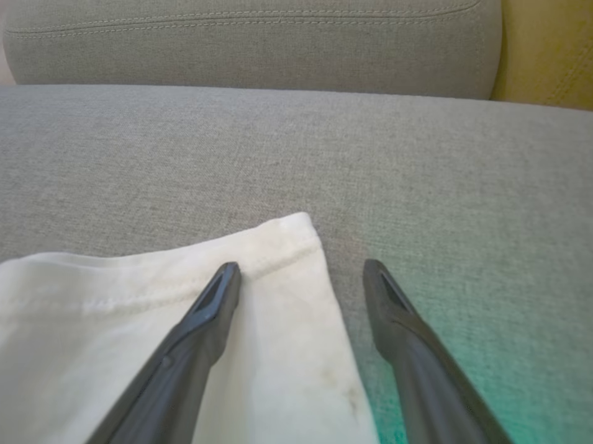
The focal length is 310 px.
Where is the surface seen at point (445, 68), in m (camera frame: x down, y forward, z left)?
(-0.141, 0.288, -0.137)

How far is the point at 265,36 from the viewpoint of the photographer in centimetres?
29.3

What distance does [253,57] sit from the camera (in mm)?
303

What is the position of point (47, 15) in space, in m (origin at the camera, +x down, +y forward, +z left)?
(-0.226, 0.336, 0.272)

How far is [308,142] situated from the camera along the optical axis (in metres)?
0.143

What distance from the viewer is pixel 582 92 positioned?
0.258m

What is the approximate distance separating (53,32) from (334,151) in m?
0.384

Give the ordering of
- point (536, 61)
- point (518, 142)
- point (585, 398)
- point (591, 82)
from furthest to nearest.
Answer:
point (536, 61) → point (591, 82) → point (518, 142) → point (585, 398)

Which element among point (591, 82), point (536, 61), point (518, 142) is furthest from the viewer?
point (536, 61)

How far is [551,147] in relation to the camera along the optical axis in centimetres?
13.1

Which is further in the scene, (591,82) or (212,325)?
(591,82)

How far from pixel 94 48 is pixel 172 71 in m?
0.090

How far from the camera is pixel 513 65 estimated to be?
29.3 cm

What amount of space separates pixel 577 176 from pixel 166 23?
1.142 ft

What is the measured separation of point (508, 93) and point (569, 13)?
0.237 ft

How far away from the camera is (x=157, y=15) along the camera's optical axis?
0.308m

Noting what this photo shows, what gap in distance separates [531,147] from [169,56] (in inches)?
12.69

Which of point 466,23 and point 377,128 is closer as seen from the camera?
point 377,128

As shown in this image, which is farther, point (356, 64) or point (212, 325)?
point (356, 64)

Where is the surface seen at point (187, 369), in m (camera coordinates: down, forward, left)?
(0.034, 0.067, 0.025)

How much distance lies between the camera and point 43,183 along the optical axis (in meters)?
0.138

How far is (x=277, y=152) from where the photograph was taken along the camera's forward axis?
0.462 feet

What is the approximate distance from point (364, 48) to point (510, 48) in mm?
140
